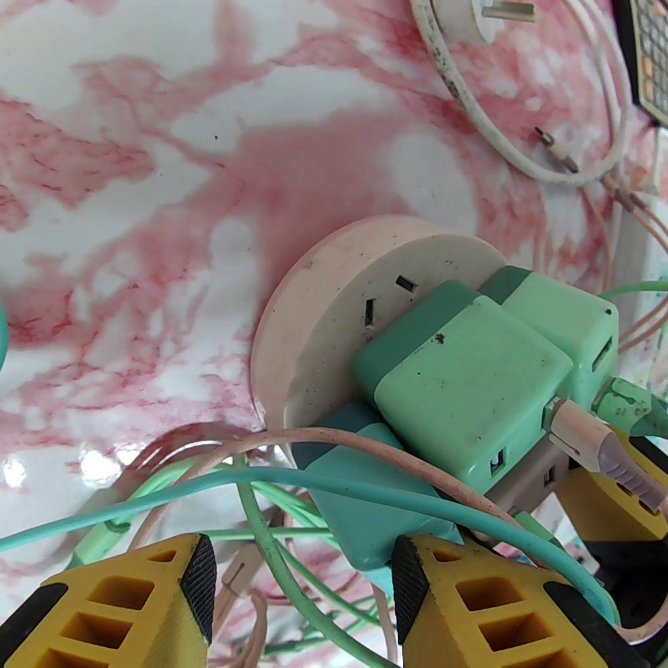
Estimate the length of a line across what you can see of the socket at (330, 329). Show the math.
True size ≈ 7.7 cm
Endpoints: (254, 400), (439, 228)
Apparent size = sqrt((439 - 254)^2 + (400 - 228)^2) = 253 px
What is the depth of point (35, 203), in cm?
9.8
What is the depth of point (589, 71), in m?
0.177
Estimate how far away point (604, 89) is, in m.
0.187
